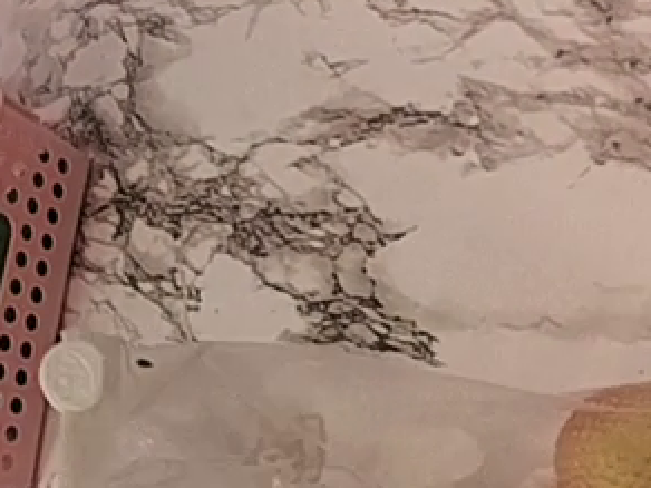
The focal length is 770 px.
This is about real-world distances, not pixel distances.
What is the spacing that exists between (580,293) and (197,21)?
0.872 feet

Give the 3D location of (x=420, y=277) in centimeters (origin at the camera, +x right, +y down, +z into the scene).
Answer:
(3.8, 1.3, 30.9)

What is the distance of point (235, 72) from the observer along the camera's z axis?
39.6 cm

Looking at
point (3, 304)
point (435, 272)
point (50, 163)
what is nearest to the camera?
point (435, 272)

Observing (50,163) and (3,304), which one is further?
(50,163)

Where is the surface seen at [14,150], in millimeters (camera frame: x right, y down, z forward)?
(-157, -49, 367)

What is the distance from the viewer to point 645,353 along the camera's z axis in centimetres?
25.8

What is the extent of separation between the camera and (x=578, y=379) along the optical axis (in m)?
0.266

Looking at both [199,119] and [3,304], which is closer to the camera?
[3,304]

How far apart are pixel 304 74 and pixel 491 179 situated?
0.379 feet

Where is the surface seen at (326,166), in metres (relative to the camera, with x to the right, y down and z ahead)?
(0.001, -0.035, 0.348)

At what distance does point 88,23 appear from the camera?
18.75 inches

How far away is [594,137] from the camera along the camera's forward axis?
29.3cm

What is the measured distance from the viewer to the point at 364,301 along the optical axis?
318 mm

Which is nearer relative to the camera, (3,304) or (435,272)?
(435,272)

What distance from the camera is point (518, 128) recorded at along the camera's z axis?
30.9 cm

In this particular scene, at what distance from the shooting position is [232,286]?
351 mm

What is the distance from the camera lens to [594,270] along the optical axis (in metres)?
0.277

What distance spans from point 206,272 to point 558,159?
0.169 m

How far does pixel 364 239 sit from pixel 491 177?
0.198 ft

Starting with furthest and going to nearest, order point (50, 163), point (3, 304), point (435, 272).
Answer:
point (50, 163) > point (3, 304) > point (435, 272)

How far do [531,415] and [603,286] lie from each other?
5.4 cm

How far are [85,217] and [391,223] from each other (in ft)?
0.608
